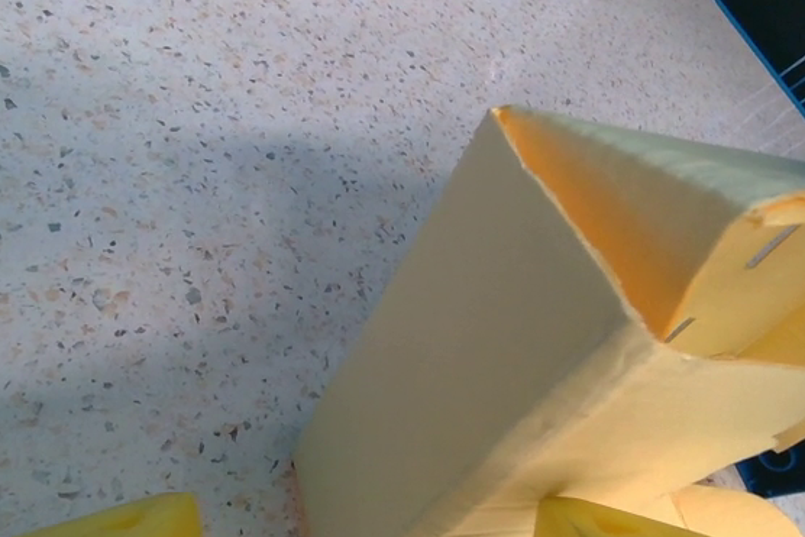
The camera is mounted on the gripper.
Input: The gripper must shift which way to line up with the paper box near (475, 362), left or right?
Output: Right
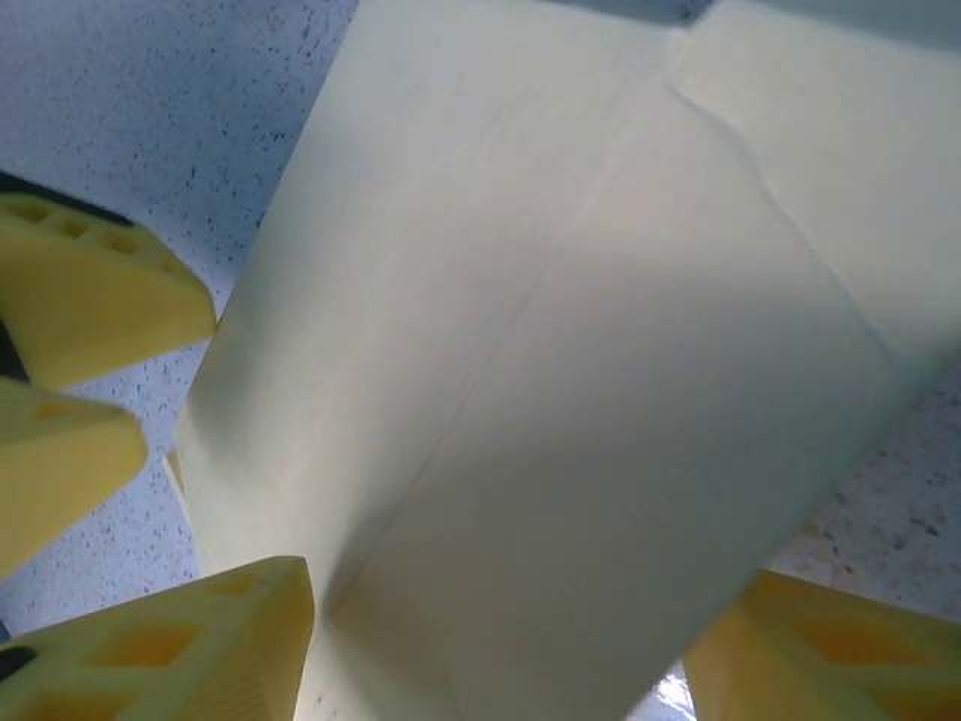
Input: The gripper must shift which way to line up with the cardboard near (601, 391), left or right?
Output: Right
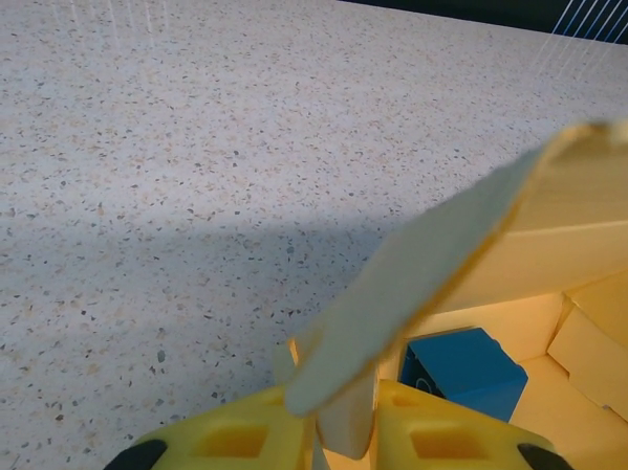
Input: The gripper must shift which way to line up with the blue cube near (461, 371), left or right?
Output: Right
